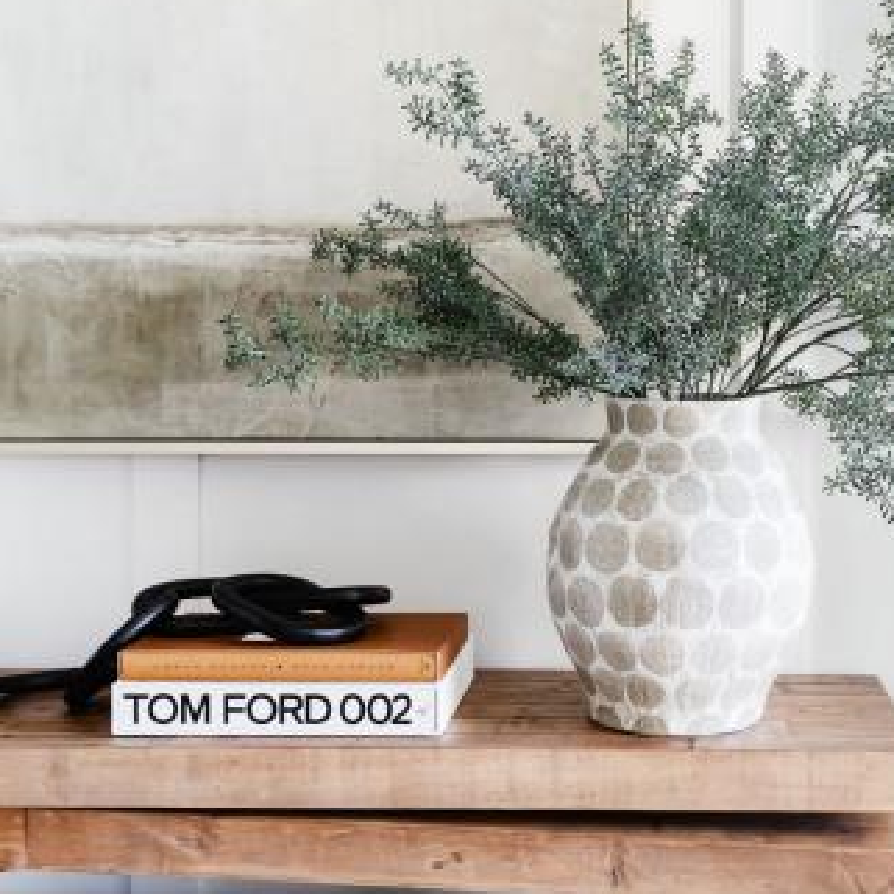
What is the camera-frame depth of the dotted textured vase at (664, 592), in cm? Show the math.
Edges: (678, 400), (678, 740)
Actual size parallel to the image plane ≈ 35.2 cm
Apparent size = 740 − 400 = 340 px
Focal length ≈ 1870 px
Distance from the camera = focal length × actual size / apparent size = 1870 × 35.2 / 340 = 193.6 cm
